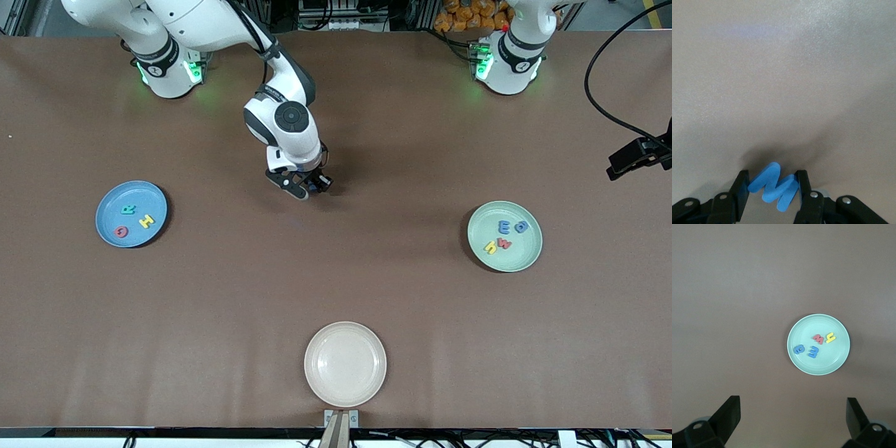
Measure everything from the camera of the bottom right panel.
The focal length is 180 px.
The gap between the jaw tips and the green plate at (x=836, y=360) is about 44.6 cm.
